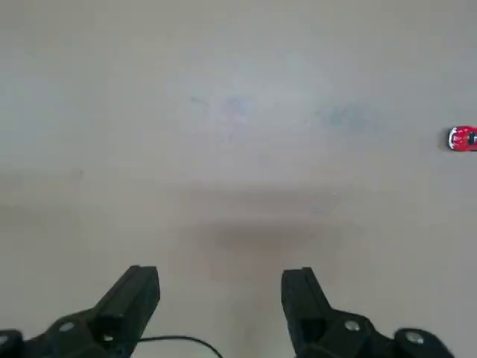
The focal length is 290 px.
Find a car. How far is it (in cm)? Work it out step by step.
Location: (463, 139)
Opposite edges: (462, 126), (462, 151)
Size in the image = 151 - 126 = 25 px
Actual size ≈ 4.8 cm
Distance = focal length · actual size / size in the image = 290 · 4.8 / 25 = 55.7 cm
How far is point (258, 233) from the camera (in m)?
0.596
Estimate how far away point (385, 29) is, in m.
0.527
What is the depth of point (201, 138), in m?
0.573
